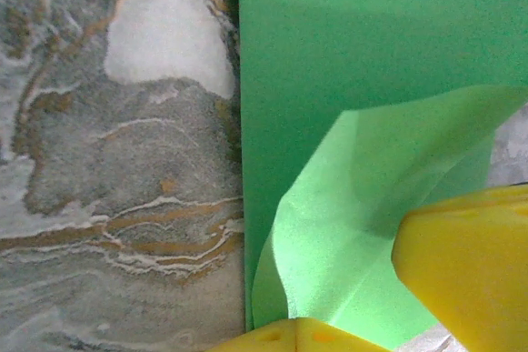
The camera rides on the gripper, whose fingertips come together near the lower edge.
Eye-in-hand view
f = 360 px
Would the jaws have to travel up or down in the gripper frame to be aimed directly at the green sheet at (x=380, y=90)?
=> Up.
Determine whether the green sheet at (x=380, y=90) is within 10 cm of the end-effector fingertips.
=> Yes.
